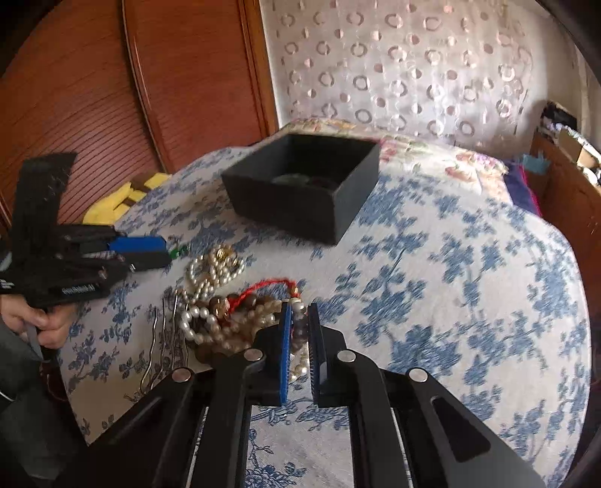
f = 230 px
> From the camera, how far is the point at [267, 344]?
Approximately 9 cm
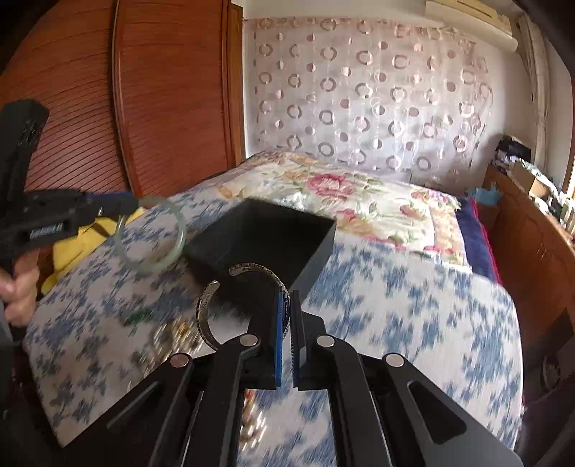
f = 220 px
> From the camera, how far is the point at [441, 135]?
Approximately 139 cm
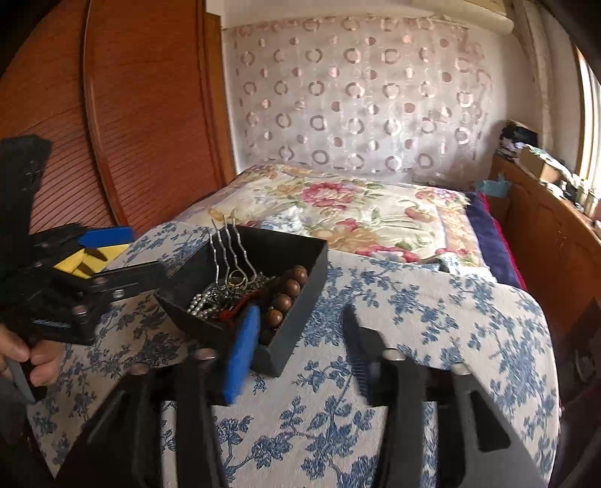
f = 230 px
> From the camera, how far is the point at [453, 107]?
Approximately 127 cm
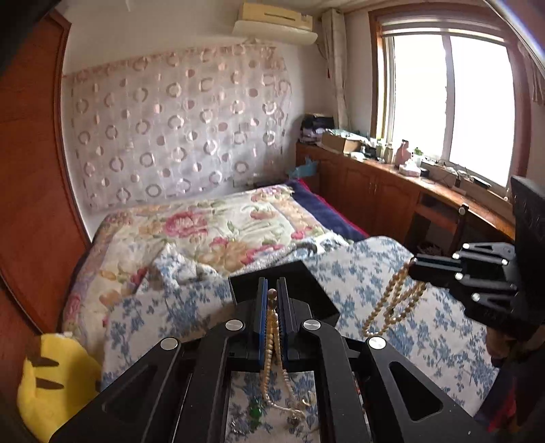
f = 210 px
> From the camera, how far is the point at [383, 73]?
Approximately 139 cm
